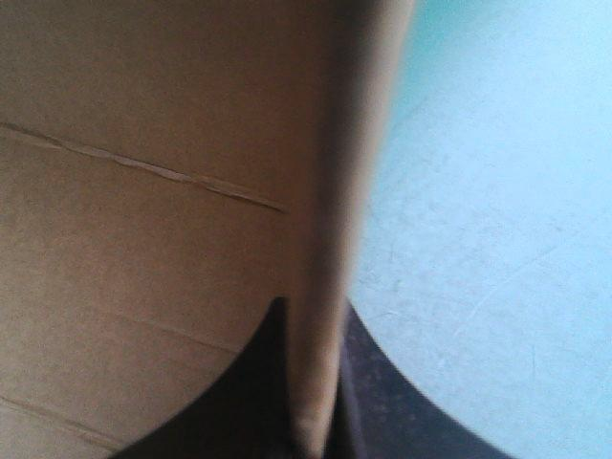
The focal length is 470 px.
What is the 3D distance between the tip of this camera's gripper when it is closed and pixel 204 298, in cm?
6.8

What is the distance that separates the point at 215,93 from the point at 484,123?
0.397 feet

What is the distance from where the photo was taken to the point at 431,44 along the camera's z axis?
0.235 metres

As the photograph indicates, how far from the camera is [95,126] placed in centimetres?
19.5

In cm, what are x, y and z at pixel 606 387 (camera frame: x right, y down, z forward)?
(10.8, 6.5, 17.0)

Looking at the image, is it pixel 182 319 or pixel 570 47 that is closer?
pixel 182 319

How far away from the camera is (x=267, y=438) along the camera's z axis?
0.063 meters

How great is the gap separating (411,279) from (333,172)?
0.189 feet

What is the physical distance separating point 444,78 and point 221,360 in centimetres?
16.1

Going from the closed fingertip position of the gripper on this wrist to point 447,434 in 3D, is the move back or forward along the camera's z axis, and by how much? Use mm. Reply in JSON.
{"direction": "back", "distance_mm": 57}

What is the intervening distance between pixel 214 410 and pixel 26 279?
140 mm

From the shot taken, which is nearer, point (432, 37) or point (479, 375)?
point (479, 375)

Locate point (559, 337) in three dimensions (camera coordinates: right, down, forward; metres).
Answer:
(0.095, 0.048, 0.177)

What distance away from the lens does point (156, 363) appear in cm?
16.9

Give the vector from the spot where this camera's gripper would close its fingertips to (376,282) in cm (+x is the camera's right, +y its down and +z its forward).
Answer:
(2.6, -0.3, 6.0)

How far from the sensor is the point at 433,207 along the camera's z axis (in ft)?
0.646

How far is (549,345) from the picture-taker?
0.576 ft

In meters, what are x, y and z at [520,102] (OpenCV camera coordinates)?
(0.100, -0.048, 0.221)

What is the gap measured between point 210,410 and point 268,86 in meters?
0.165

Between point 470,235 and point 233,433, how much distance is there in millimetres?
151

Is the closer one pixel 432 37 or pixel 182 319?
pixel 182 319

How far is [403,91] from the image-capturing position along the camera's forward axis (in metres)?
0.222

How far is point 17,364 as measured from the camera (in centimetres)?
16.7

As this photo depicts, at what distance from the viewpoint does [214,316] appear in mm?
176

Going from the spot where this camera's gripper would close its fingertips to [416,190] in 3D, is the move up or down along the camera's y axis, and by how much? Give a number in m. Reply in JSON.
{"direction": "up", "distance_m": 0.039}
